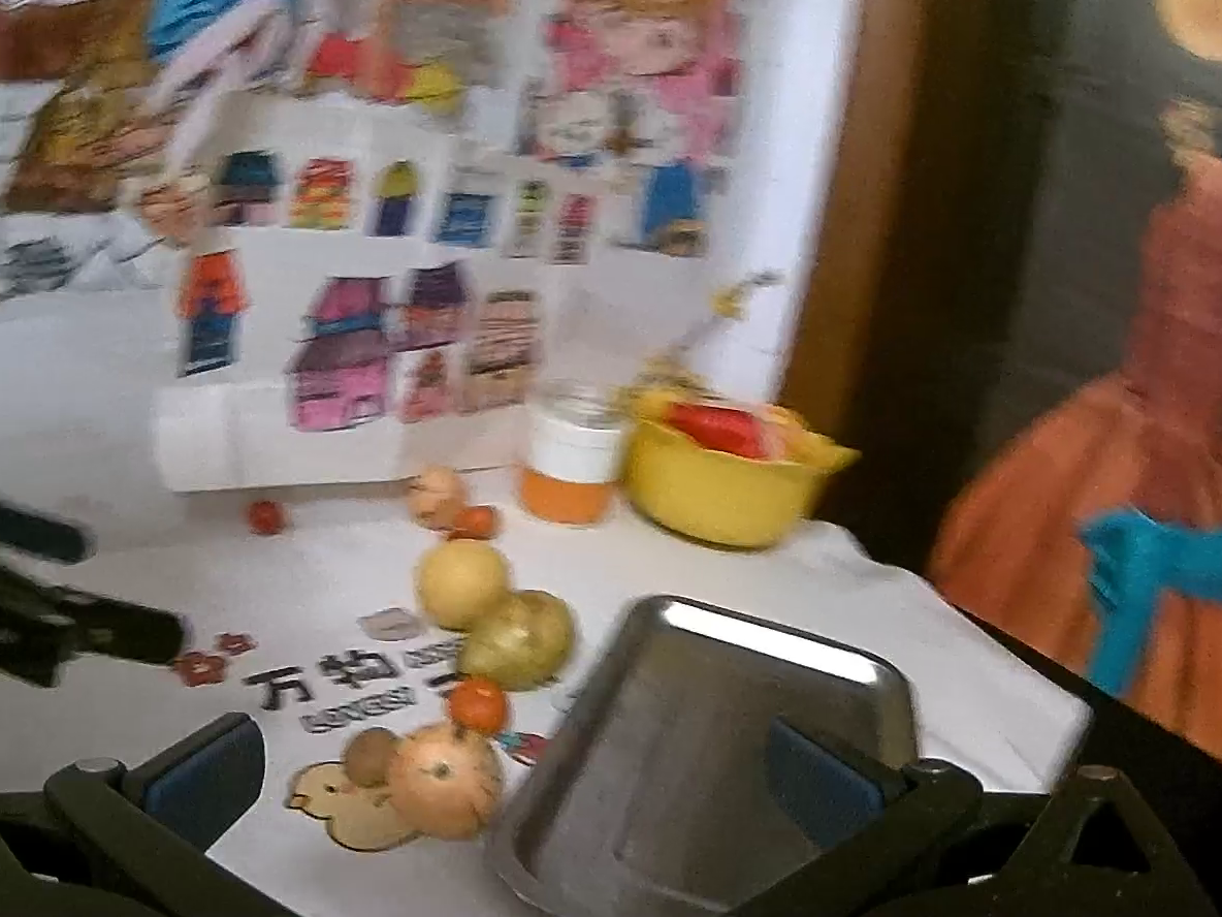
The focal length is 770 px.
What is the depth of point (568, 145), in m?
0.567
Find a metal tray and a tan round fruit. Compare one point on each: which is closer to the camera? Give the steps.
Metal tray: pixel (645, 817), depth ≈ 35.7 cm
Tan round fruit: pixel (444, 770), depth ≈ 31.2 cm
Compare the depths: 31.2 < 35.7
Closer to the camera: tan round fruit
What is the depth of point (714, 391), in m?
0.834
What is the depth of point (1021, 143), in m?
0.680
